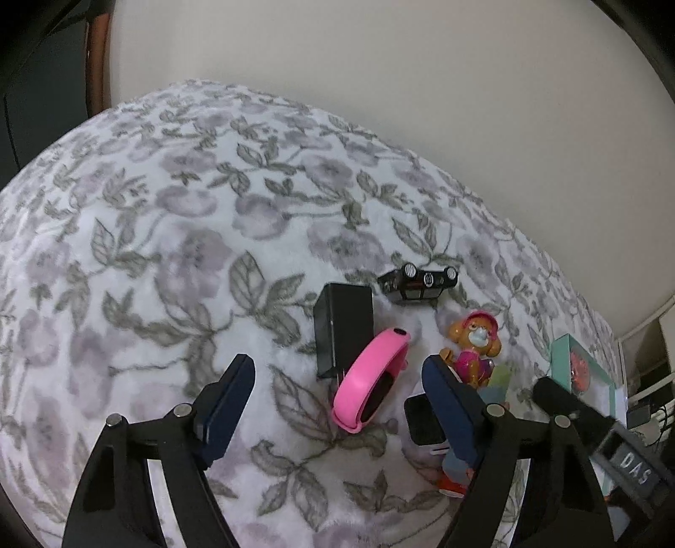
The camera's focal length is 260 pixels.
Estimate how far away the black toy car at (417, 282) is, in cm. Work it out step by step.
Actual span ≈ 2.6 cm
Edge pixels: (417, 268), (418, 301)
Span in the image = √((418 − 417)² + (301 − 268)²) = 33 px
Depth = focal length × actual span ÷ span in the image = 260 × 2.6 ÷ 33 = 20.5 cm
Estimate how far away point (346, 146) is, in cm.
33.3
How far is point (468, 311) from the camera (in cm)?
23.1
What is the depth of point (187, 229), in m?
0.186
